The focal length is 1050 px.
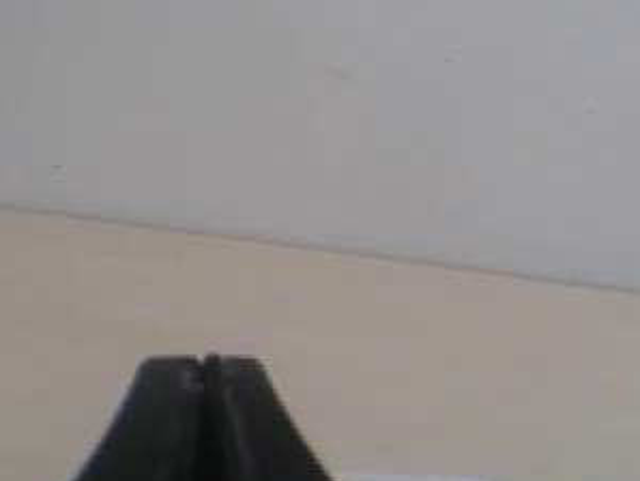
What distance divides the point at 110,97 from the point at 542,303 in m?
0.314

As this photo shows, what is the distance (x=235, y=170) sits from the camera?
2.219 feet

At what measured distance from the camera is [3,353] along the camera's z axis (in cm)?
52.6

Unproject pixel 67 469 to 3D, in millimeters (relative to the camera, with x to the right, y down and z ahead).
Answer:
(-110, 99, 461)

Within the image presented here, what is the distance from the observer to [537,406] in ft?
1.982

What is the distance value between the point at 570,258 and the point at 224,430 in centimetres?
66.9

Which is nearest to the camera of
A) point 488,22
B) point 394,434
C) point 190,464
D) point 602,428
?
point 190,464

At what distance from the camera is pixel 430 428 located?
0.559 m

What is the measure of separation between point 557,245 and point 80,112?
331 mm

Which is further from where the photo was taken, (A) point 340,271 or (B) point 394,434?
(A) point 340,271

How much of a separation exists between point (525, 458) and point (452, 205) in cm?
20.3

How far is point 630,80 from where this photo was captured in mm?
681

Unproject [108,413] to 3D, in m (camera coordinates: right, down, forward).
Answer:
(-0.100, 0.082, 0.503)

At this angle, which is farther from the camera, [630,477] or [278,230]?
[278,230]

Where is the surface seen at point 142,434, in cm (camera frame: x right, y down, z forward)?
(-1.6, 1.8, 9.6)

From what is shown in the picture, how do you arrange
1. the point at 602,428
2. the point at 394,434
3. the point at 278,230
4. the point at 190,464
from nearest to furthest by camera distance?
1. the point at 190,464
2. the point at 394,434
3. the point at 602,428
4. the point at 278,230

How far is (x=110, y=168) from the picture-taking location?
66.4 centimetres

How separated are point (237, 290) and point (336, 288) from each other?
0.068m

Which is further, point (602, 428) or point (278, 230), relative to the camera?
point (278, 230)

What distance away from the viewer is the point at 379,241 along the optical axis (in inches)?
28.25

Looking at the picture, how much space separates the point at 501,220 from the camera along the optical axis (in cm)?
72.1

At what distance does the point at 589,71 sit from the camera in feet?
2.214
